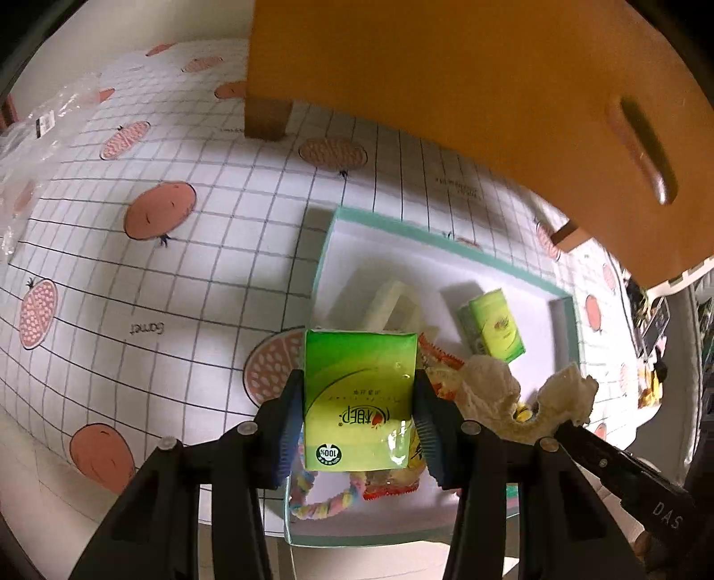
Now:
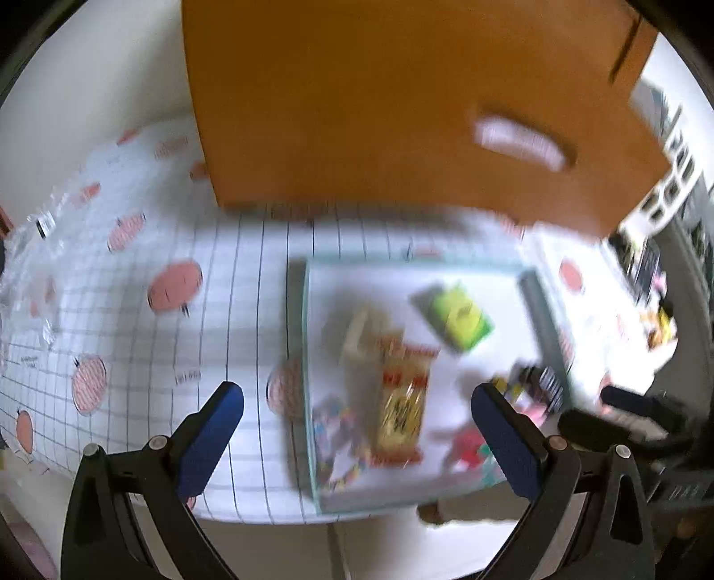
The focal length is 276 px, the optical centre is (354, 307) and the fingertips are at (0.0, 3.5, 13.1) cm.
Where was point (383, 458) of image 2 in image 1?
[379, 485]
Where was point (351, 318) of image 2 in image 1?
[375, 294]
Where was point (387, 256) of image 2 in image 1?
[426, 231]
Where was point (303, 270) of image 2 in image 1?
[327, 222]
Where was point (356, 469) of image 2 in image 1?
[345, 496]
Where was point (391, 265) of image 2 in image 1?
[430, 243]
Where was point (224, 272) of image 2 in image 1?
[223, 206]
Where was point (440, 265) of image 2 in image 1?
[483, 260]
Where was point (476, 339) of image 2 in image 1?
[508, 359]
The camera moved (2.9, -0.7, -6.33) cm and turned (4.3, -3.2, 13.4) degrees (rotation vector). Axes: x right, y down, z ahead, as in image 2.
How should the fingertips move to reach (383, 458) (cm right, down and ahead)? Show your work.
In image 1: (379, 485)
Lens distortion: too large to triangulate
Depth ~ 22.1 cm
Right of the camera ~ 2.6 cm
Down from the camera ~ 13.7 cm
From the fingertips = (right, down, depth) - fingertips = (2.6, 13.7, 22.1) - (0.0, 3.5, 13.1) = (2.6, 10.2, 9.0) cm
If I closed now, would that point be between the fingertips? no
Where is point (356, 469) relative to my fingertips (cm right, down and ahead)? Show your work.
In image 1: (345, 496)
Lens distortion: too large to triangulate
Depth ~ 21.8 cm
Right of the camera ~ 0.1 cm
Down from the camera ~ 14.6 cm
From the fingertips = (right, down, depth) - fingertips = (0.1, 14.6, 21.8) - (0.0, 3.5, 13.1) = (0.1, 11.1, 8.7) cm
If I closed now, would that point be between the fingertips? no
